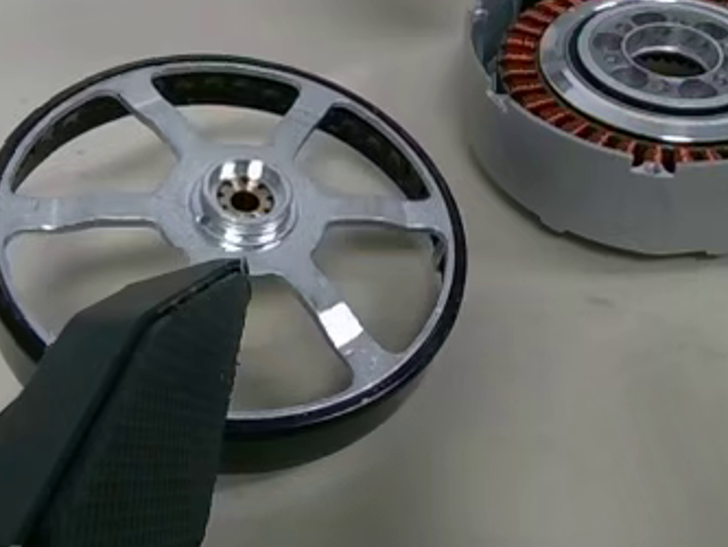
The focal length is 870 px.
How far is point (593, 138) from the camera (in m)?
0.176
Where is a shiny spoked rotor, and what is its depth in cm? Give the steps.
Location: (230, 202)
Edge pixels: (7, 143), (443, 343)
Size in the image = √((443 − 7)² + (343 − 143)²) = 480 px
Real size ≈ 8.3 cm
Depth = focal length × real size / size in the image = 870 × 8.3 / 480 = 15.0 cm
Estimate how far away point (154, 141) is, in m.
0.196
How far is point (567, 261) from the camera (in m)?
0.179
